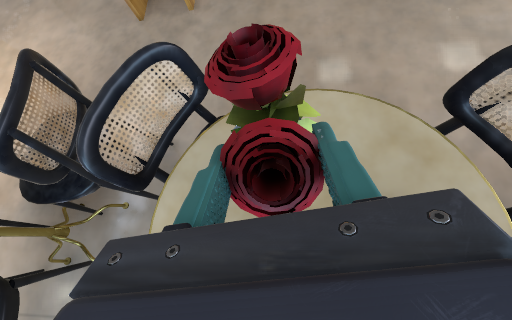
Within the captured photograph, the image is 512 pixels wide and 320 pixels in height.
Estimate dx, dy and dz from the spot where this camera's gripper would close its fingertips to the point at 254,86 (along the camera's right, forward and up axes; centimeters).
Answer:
(-1.2, -3.0, 3.1)

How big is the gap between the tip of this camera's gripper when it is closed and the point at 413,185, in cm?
39.2

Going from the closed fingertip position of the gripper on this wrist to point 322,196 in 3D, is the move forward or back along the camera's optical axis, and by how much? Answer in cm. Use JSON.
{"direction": "forward", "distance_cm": 28.3}

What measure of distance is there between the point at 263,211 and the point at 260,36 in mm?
107

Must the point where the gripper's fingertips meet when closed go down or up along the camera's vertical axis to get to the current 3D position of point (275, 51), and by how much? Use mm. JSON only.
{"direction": "up", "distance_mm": 51}

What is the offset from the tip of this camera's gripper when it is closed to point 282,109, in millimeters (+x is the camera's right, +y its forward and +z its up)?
(10, 20, 30)

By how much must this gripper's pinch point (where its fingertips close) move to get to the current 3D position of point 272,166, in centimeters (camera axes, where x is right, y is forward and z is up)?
(-0.2, -3.4, -1.3)

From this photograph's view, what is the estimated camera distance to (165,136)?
0.723m

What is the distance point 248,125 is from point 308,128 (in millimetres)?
75

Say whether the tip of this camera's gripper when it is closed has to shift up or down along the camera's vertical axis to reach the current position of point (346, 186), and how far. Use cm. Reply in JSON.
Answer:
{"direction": "down", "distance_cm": 2.0}

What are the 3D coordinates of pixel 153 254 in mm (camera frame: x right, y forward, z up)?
(-31, 67, -29)

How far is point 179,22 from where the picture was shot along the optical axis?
5.837 feet

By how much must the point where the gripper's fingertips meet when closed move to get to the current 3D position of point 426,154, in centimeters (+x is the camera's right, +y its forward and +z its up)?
(32.1, 27.6, 0.1)

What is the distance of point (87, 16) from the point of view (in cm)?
201.3

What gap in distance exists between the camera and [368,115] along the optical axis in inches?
18.61

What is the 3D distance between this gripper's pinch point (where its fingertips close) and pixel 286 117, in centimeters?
3.0

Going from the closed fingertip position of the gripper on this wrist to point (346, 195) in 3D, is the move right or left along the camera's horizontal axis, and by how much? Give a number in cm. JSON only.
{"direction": "right", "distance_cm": 2.3}

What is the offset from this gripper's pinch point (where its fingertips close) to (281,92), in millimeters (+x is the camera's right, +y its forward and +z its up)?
(5, -12, 33)

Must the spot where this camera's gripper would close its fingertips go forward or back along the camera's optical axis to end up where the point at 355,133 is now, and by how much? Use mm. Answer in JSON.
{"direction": "forward", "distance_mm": 313}

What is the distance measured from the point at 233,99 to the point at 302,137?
4.8 cm
